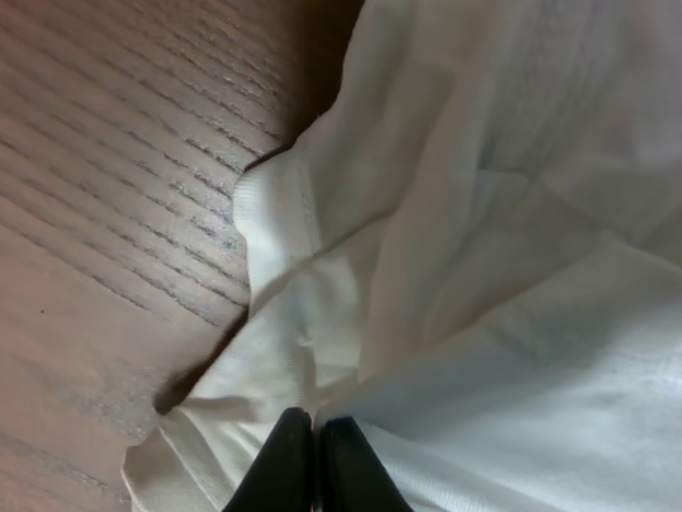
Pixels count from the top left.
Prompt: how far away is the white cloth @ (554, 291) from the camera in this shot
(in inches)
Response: About 5.1 inches.

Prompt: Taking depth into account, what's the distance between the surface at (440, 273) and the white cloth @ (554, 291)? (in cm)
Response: About 3.0 centimeters.

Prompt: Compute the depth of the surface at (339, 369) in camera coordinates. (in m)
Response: About 0.141 meters.

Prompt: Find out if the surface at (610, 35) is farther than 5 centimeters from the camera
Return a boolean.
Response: True

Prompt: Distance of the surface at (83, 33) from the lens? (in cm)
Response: About 10.8 centimeters.

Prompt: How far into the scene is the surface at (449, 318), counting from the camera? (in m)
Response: About 0.135 meters.

